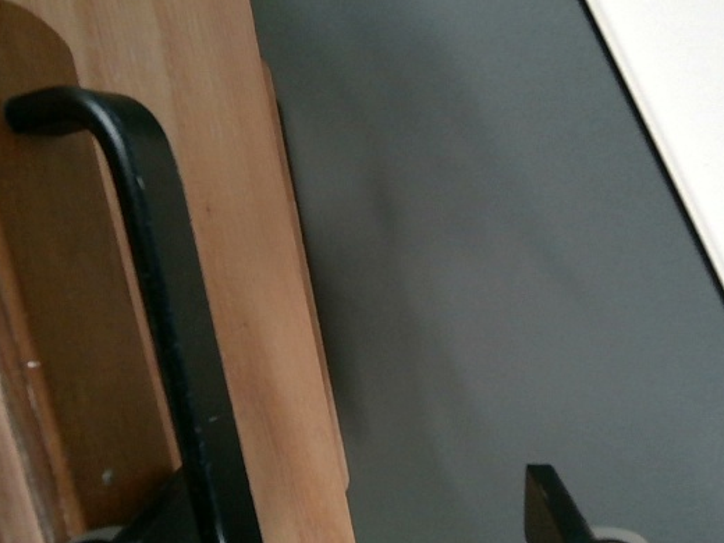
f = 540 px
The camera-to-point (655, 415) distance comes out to 13in.
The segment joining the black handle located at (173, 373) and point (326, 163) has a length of 12in.
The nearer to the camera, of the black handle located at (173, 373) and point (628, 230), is the black handle located at (173, 373).
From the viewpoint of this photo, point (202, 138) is 7in away.
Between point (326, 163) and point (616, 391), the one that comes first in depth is point (616, 391).
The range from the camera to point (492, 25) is 13in.
